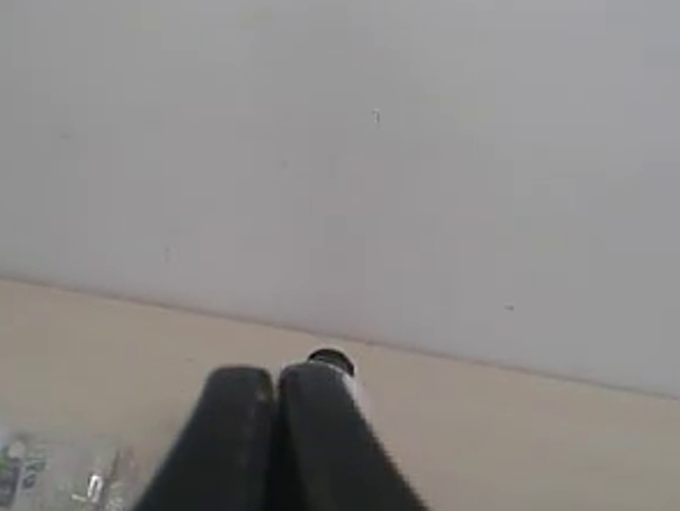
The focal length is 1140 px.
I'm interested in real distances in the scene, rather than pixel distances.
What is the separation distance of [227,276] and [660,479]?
1.055 feet

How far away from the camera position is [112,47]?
0.782m

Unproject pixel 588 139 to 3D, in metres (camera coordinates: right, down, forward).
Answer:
(0.152, -0.071, 0.704)

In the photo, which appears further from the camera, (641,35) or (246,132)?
(246,132)

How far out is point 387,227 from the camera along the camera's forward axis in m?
0.772

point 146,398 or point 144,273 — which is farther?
point 144,273

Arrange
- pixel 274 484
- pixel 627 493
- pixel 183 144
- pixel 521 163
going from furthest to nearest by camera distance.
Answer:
pixel 183 144, pixel 521 163, pixel 627 493, pixel 274 484

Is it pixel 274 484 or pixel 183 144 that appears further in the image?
pixel 183 144

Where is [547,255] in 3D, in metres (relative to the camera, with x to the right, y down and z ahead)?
(0.132, -0.001, 0.745)

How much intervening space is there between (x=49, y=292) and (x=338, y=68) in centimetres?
29.5

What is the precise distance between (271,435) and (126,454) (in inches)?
19.70

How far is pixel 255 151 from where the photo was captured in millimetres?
780

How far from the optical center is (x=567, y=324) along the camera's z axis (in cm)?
76.0

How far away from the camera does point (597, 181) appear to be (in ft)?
2.342

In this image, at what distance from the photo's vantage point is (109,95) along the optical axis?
31.44 inches

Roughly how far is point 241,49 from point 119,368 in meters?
0.228

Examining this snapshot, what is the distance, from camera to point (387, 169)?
2.475 ft

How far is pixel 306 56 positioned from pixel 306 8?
3.3 centimetres

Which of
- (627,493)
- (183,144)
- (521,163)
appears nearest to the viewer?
(627,493)

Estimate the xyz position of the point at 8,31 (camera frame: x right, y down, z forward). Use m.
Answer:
(-0.241, -0.162, 0.804)

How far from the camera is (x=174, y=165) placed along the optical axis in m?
0.805

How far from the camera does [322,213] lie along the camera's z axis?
2.570ft

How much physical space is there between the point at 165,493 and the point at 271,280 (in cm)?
72.8
